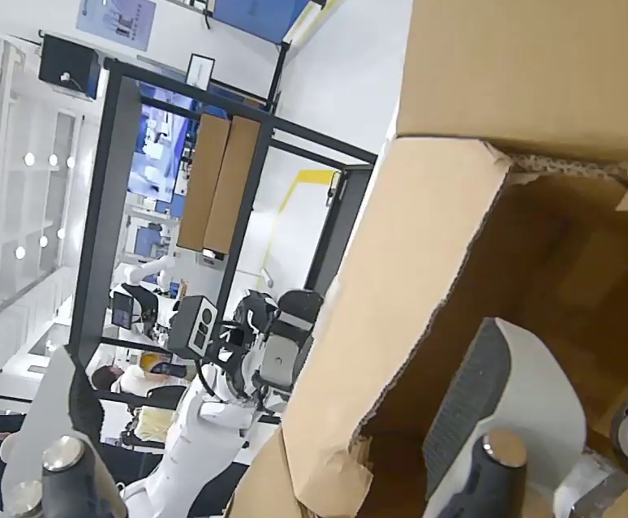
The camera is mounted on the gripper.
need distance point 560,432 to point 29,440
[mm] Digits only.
114
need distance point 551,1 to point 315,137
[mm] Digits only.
760
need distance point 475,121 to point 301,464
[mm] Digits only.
219
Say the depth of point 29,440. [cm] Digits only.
8.2
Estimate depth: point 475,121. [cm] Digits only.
17.3
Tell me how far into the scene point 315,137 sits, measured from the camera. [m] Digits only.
0.876
